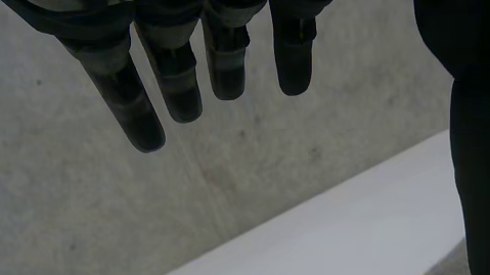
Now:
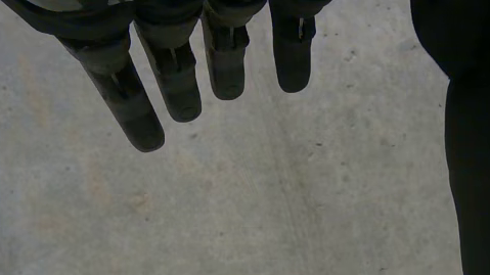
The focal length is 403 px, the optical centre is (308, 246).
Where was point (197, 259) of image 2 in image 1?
[13, 117]
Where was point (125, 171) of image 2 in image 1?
out of view
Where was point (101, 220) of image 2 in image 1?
out of view
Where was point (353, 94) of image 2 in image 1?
out of view
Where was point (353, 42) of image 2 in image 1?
out of view
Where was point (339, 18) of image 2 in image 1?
out of view
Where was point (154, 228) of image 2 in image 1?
out of view
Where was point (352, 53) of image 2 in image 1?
out of view
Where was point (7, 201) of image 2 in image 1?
out of view
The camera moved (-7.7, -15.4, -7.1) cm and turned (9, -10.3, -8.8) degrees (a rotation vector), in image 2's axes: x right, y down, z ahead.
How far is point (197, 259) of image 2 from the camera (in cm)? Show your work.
Match in image 1: (13, 117)
Lens distortion: small
Without the rotation = (13, 117) rotated by (-9, 10.3, 8.8) degrees = (136, 161)
Disparity in y = 161 - 259 = -98 px
Pixels from centre = 161 - 246 = -85 px
Depth = (focal length * move down - pixels from centre * move ahead) / disparity = (403 * (-15.4) - (-85) * (-7.1)) / (-98) = (-6206.2 - 603.5) / (-98) = -6809.7 / (-98) = 69.5 cm
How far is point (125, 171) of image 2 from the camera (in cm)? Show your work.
Match in image 1: out of view, so can't triangulate
Estimated depth ~ 64.7 cm
